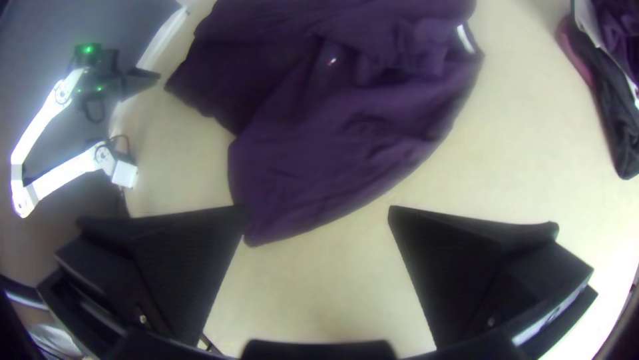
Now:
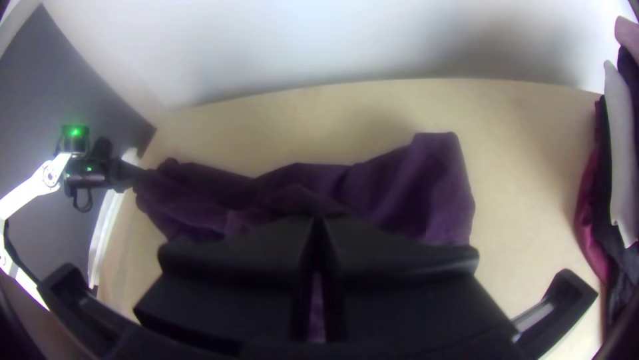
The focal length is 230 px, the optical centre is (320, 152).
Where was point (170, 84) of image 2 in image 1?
out of view
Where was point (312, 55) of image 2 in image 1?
out of view
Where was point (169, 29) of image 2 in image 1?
out of view
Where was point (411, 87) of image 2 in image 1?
out of view
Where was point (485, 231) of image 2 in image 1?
[489, 12]
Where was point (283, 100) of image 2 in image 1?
out of view
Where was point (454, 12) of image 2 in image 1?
out of view
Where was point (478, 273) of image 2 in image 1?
[487, 27]
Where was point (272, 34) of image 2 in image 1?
out of view
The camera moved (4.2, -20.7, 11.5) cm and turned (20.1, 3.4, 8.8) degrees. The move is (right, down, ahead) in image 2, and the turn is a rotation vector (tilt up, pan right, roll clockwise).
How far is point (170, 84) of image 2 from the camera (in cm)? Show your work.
Same point in image 1: out of view, so can't triangulate
Estimated depth: about 69.4 cm
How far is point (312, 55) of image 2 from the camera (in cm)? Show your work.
Same point in image 1: out of view, so can't triangulate
Estimated depth: about 45.0 cm
